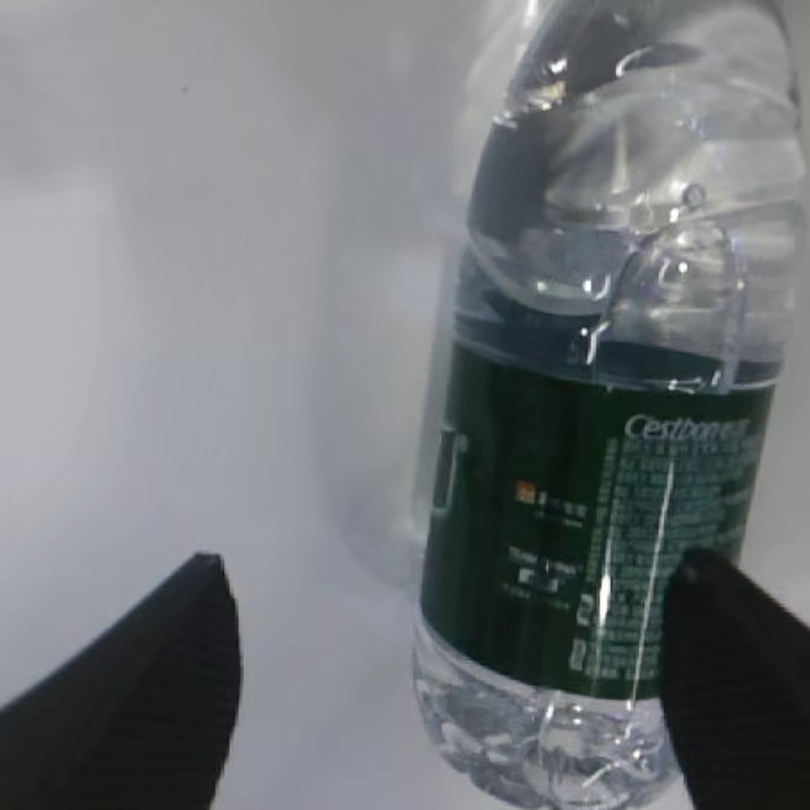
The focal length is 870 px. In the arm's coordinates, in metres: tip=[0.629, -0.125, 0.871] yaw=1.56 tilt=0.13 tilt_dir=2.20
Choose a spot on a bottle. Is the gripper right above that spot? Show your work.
Bottle: at (623, 257)
Spot straight below the gripper: (421, 462)
Offset right in the picture ≈ 0.031 m
Offset up in the picture ≈ 0.039 m
Picture right, in the arm's axes = (cos(yaw), sin(yaw)) = (cos(1.56), sin(1.56)) = (0.011, 1.000)
Picture up, in the arm's axes = (-sin(yaw), cos(yaw)) = (-1.000, 0.011)
Move = offset right × picture right + offset up × picture up = 0.031 × (0.011, 1.000) + 0.039 × (-1.000, 0.011) = (-0.039, 0.031) m
New position = tip + move = (0.629, -0.125) + (-0.039, 0.031) = (0.590, -0.094) m
Distance to move = √((-0.039)² + 0.031²) = 0.050 m
Lined up (within 0.02 m)? 0.050 ≥ 0.02, so no
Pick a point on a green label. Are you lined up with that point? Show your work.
Green label: at (577, 488)
Spot straight below the gripper: (421, 462)
Offset right in the picture ≈ 0.022 m
Offset up in the picture ≈ 0.005 m (measured parallel to the ground, though from here the point appears below the landing spot)
Picture right, in the arm's axes = (cos(yaw), sin(yaw)) = (cos(1.56), sin(1.56)) = (0.011, 1.000)
Picture up, in the arm's axes = (-sin(yaw), cos(yaw)) = (-1.000, 0.011)
Move = offset right × picture right + offset up × picture up = 0.022 × (0.011, 1.000) + 0.005 × (-1.000, 0.011) = (-0.005, 0.022) m
New position = tip + move = (0.629, -0.125) + (-0.005, 0.022) = (0.624, -0.103) m
Distance to move = √((-0.005)² + 0.022²) = 0.023 m
Lined up (within 0.02 m)? 0.023 ≥ 0.02, so no
